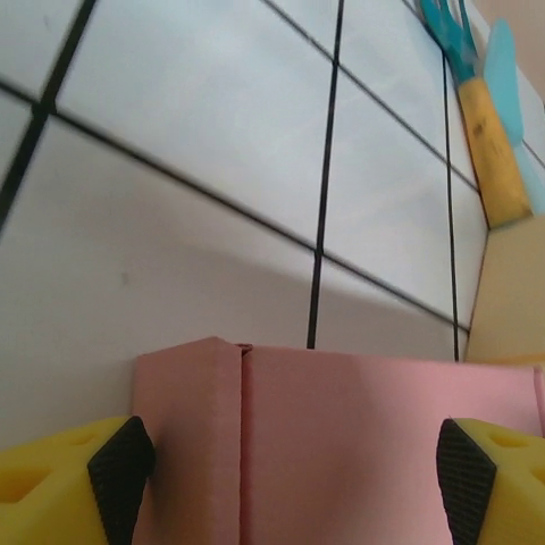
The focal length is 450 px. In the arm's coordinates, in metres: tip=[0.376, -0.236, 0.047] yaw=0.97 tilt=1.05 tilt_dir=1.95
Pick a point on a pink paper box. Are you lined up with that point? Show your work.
Pink paper box: pixel (379, 443)
Going straight down, the gripper lands at: (293, 438)
Offset right in the picture ~ 0.026 m
Offset up in the picture ~ -0.001 m
Picture right, in the arm's axes = (cos(yaw), sin(yaw)) = (cos(0.97), sin(0.97)) = (0.565, 0.825)
Picture up, in the arm's axes = (-sin(yaw), cos(yaw)) = (-0.825, 0.565)
Move = offset right * picture right + offset up * picture up = 0.026 * (0.565, 0.825) + (-0.001) * (-0.825, 0.565) = (0.016, 0.021) m
New position = tip + move = (0.376, -0.236) + (0.016, 0.021) = (0.392, -0.215) m
Distance to move = sqrt(0.016**2 + 0.021**2) = 0.026 m
Lined up (within 0.02 m)? 0.026 >= 0.02, so no
